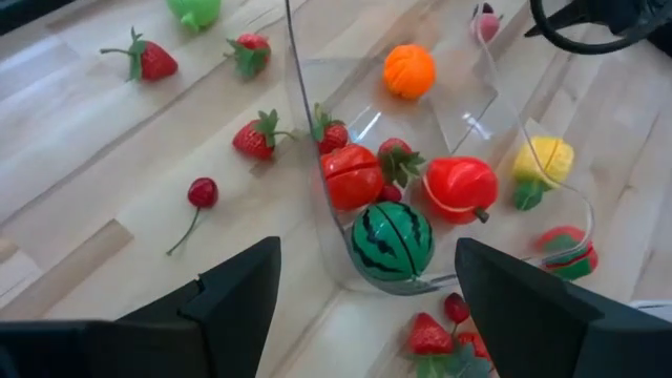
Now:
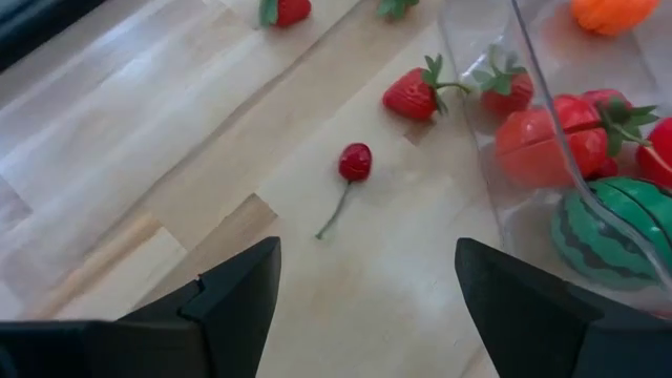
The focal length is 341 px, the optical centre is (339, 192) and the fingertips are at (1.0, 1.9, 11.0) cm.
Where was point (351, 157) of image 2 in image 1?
[198, 189]
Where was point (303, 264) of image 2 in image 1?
[153, 276]
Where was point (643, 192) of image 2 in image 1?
[395, 212]
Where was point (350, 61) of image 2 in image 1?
[209, 110]
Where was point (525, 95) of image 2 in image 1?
[337, 141]
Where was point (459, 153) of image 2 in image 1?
[294, 184]
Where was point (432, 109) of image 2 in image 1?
[267, 151]
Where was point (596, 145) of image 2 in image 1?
[374, 179]
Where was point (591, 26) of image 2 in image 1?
[396, 92]
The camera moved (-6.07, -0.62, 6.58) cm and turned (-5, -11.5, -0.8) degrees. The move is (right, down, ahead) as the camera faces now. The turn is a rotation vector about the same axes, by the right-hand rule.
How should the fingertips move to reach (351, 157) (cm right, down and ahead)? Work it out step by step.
Same point in image 1: (198, 189)
Lens distortion: small
Corrected for the turn = (198, 189) rotated by (5, 11.5, 0.8) degrees = (273, 159)
Parallax in x = 273 − 351 = -78 px
Pixels from centre = 273 − 339 = -66 px
Depth = (focal length × move right − pixels from centre × move ahead) / parallax = (341 × (-6.07) − (-66) × 6.58) / (-78) = (-2069.87 − (-434.28)) / (-78) = -1635.59 / (-78) = 21.0 cm
Right of the camera = (x − centre x) × depth / focal length = (351 − 339) × 21.0 / 341 = 0.7 cm
Down from the camera = (y − centre y) × depth / focal length = (157 − 192) × 21.0 / 341 = -2.2 cm
Offset = (right, down, depth) − fingertips = (0.7, -2.2, 21.0) − (1.0, 1.9, 11.0) = (-0.3, -4.1, 10.0) cm
Between the fingers? no
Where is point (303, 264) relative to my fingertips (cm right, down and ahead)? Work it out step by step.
Same point in image 1: (153, 276)
Lens distortion: small
Corrected for the turn = (153, 276) rotated by (5, 11.5, 0.8) degrees = (235, 238)
Parallax in x = 235 − 303 = -68 px
Pixels from centre = 235 − 339 = -104 px
Depth = (focal length × move right − pixels from centre × move ahead) / parallax = (341 × (-6.07) − (-104) × 6.58) / (-68) = (-2069.87 − (-684.32)) / (-68) = -1385.55 / (-68) = 20.4 cm
Right of the camera = (x − centre x) × depth / focal length = (303 − 339) × 20.4 / 341 = -2.2 cm
Down from the camera = (y − centre y) × depth / focal length = (264 − 192) × 20.4 / 341 = 4.3 cm
Offset = (right, down, depth) − fingertips = (-2.2, 4.3, 20.4) − (1.0, 1.9, 11.0) = (-3.2, 2.4, 9.4) cm
Between the fingers? no
